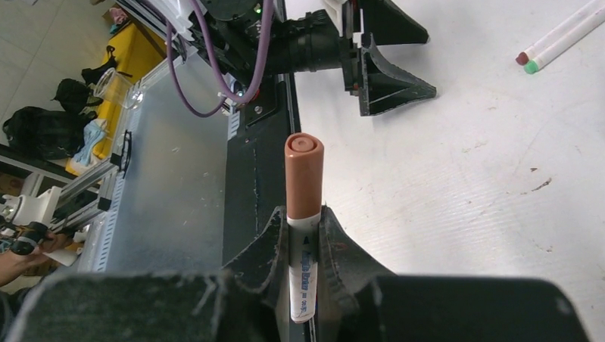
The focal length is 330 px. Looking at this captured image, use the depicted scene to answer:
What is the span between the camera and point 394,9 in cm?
37.6

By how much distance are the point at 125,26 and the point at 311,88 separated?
2971mm

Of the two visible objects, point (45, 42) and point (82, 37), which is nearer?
point (45, 42)

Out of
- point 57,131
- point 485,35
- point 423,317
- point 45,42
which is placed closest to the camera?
point 423,317

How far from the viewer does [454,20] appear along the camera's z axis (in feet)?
1.321

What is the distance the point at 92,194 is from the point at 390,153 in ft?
2.541

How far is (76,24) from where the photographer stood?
268.2cm

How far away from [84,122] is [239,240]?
2.405 meters

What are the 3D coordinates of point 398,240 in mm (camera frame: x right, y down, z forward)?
(98, 72, 331)

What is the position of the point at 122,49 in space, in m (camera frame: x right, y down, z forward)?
(-1.420, -0.957, 2.597)

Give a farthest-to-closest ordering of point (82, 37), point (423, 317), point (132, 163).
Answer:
point (82, 37)
point (132, 163)
point (423, 317)

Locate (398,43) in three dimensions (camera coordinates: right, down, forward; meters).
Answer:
(0.123, -0.163, 0.417)

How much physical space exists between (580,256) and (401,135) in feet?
0.653

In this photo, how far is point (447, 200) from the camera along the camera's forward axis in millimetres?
319

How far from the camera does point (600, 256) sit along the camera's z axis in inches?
9.33

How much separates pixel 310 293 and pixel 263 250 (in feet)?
0.196

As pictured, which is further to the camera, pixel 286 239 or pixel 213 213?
pixel 213 213

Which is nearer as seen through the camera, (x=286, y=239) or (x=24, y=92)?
(x=286, y=239)

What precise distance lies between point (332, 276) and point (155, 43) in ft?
10.233

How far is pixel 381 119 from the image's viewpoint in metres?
0.406

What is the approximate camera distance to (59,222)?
83.6 centimetres

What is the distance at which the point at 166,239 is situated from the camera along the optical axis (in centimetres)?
56.8

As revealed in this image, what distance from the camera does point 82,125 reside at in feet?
7.568
